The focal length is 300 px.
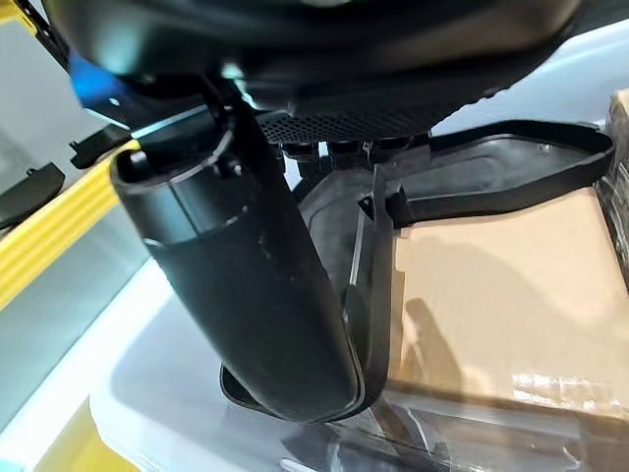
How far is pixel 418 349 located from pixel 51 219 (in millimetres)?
411

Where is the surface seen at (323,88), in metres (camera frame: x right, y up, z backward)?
(0.002, 0.027, -0.052)

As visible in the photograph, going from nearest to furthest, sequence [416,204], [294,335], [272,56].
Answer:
[272,56] < [294,335] < [416,204]

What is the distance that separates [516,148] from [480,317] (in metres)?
0.202

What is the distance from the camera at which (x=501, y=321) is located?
0.673 feet

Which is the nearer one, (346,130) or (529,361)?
(346,130)

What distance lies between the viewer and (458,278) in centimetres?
23.8

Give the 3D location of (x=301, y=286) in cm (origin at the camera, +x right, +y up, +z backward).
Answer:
(-0.3, -0.9, -6.3)

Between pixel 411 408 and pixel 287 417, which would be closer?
pixel 287 417

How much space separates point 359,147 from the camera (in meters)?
0.126

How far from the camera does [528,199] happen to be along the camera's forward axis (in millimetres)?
254

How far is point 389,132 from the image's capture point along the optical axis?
0.071m

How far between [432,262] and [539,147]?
172 mm

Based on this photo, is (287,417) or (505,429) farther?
(505,429)

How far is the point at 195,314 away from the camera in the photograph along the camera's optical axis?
6.3 centimetres

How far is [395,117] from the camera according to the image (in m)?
0.063

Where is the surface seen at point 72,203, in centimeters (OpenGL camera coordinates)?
(-29.1, 4.9, -35.6)

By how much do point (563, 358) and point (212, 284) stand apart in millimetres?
219

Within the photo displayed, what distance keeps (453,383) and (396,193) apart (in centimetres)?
16.3

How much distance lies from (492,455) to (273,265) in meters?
0.223

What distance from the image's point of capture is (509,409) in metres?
0.172

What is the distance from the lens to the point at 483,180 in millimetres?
297

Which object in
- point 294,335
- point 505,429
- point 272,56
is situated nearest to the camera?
point 272,56
